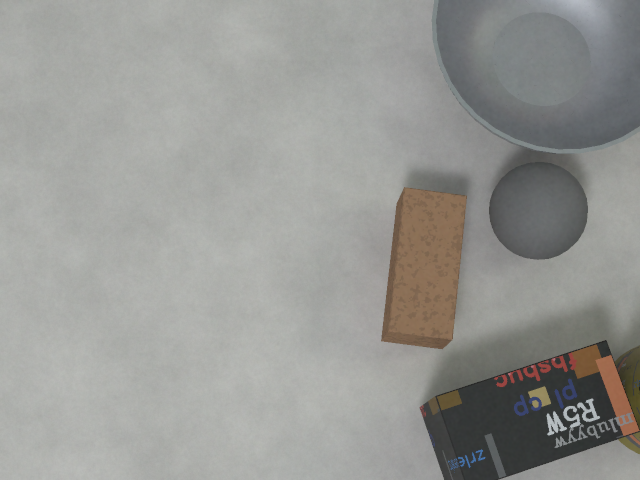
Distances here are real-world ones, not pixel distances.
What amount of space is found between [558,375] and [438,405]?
7.9 cm

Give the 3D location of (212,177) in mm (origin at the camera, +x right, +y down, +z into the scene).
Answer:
(-75, -44, 924)

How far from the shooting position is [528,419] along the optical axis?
82.2cm

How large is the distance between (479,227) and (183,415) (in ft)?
0.80

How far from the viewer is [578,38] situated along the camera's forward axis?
3.144ft

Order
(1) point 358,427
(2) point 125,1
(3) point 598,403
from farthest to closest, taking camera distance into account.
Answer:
(2) point 125,1
(1) point 358,427
(3) point 598,403

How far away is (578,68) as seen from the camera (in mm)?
953

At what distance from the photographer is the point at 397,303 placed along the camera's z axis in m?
0.86

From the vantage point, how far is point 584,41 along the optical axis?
958 millimetres

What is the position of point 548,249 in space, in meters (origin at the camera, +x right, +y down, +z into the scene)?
(0.152, 0.006, 0.877)

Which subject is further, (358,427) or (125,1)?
(125,1)

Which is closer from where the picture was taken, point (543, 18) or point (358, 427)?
point (358, 427)

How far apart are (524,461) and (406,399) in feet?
0.36

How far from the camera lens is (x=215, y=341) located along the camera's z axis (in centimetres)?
89.9

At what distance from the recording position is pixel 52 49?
938 mm

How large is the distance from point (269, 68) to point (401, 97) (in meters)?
0.10

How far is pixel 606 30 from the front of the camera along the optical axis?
955 millimetres
